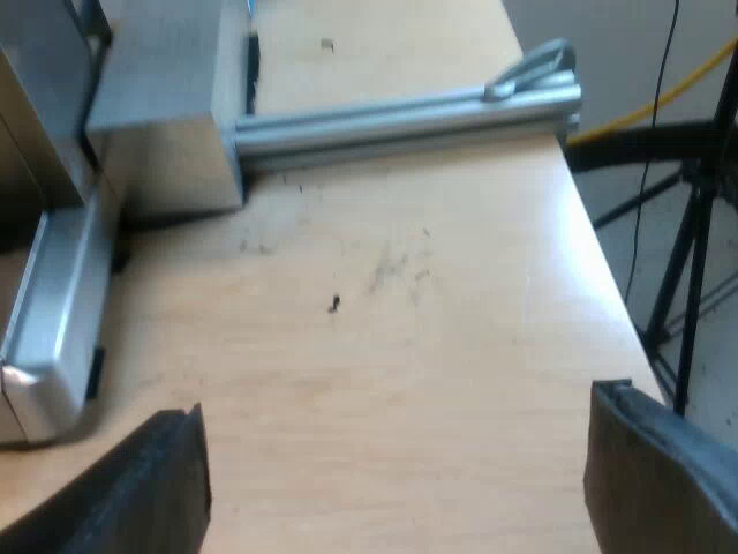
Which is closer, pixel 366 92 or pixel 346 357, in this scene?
pixel 346 357

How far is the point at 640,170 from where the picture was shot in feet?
5.406

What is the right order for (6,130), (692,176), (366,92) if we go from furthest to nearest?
(692,176) → (366,92) → (6,130)

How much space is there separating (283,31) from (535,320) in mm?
400

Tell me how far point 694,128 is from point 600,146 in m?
0.212

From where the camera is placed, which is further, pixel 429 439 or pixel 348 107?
pixel 348 107

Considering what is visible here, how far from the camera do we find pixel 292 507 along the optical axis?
0.336 meters

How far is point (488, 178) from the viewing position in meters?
0.481

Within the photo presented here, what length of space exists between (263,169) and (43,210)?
0.495 feet

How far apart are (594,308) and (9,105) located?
0.332 metres

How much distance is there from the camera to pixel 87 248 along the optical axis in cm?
40.4

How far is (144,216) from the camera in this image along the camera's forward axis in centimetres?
47.9

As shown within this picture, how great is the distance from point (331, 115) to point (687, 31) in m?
1.093

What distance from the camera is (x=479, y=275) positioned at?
1.386 ft

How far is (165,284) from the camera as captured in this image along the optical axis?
0.445 meters

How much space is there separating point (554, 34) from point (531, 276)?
104.4 centimetres

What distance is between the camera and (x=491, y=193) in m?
0.470

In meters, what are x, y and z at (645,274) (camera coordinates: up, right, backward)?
(0.031, 0.544, -1.451)

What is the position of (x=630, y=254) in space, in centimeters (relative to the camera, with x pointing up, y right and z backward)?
(7.2, 51.6, -145.9)

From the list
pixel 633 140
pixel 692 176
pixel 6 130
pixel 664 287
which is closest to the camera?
pixel 6 130

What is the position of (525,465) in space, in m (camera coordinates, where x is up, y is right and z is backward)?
(-0.084, 0.069, -0.336)

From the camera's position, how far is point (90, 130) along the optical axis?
0.426m

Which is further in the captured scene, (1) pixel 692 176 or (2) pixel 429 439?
(1) pixel 692 176
